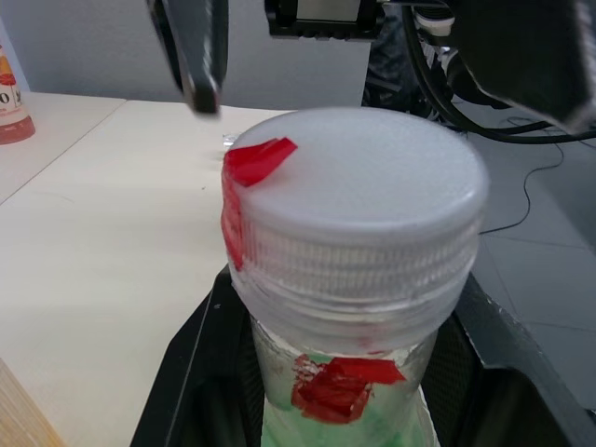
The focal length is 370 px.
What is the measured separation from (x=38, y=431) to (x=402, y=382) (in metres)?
0.188

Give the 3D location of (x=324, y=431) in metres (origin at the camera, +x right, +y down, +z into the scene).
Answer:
(0.005, 0.037, 0.064)

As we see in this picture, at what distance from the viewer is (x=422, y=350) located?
0.061 m

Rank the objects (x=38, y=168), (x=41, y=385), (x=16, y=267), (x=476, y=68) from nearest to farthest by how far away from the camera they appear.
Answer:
(x=476, y=68)
(x=41, y=385)
(x=16, y=267)
(x=38, y=168)

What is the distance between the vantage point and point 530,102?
0.066m

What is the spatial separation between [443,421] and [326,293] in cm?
3.5

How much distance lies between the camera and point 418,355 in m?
0.061

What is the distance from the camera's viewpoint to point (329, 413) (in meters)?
0.061

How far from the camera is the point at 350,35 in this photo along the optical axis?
5.01 inches

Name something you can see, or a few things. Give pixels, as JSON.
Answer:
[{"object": "cap", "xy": [355, 209]}]

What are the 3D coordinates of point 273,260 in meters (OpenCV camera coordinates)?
(-0.003, 0.006, 0.052)

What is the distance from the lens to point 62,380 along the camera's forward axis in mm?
221

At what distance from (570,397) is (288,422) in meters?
0.045

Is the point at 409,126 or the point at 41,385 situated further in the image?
the point at 41,385

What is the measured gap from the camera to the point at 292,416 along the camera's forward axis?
6.5 cm

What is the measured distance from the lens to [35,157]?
43.2cm

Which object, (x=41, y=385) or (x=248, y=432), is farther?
(x=41, y=385)
